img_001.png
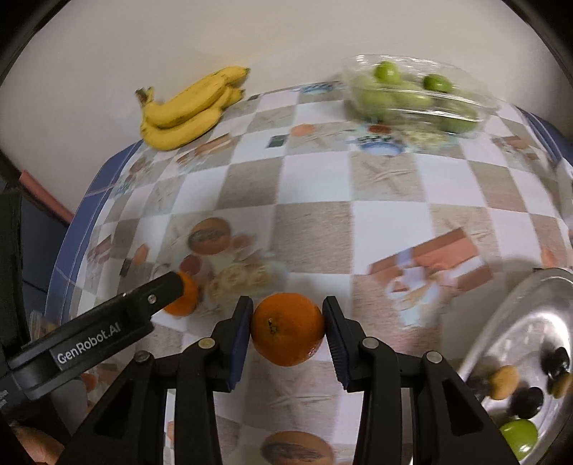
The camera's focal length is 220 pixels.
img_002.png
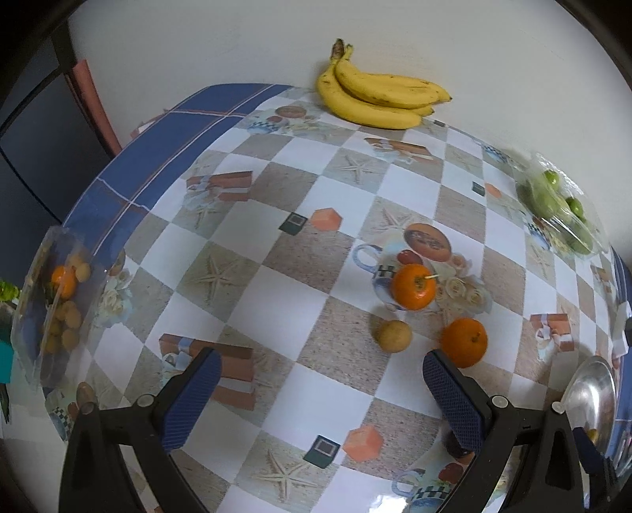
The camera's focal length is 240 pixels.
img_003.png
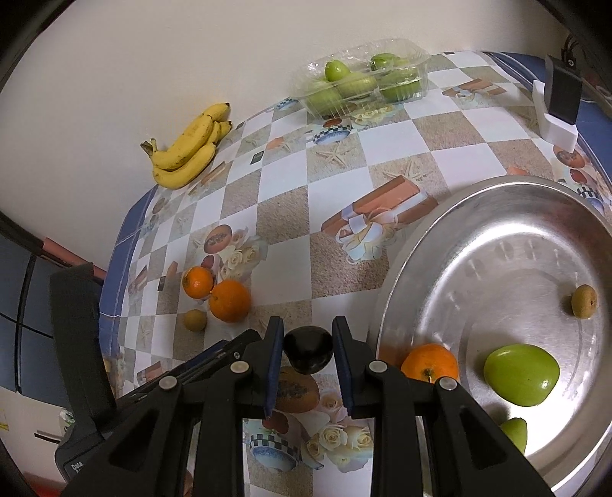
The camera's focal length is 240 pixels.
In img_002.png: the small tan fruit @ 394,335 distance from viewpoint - 167 mm
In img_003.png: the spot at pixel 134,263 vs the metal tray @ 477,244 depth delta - 281 mm
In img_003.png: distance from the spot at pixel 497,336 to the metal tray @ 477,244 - 67 mm
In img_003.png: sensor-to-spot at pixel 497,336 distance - 113 mm
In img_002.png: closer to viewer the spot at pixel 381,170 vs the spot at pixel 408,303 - The spot at pixel 408,303
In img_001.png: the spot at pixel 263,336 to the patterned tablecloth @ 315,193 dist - 129 mm
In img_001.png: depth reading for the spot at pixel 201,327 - 165 mm
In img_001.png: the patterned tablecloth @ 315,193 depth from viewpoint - 186 mm
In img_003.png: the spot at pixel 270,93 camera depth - 358 mm
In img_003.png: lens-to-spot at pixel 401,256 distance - 137 mm
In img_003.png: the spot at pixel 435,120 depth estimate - 196 mm
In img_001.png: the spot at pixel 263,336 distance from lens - 101 mm
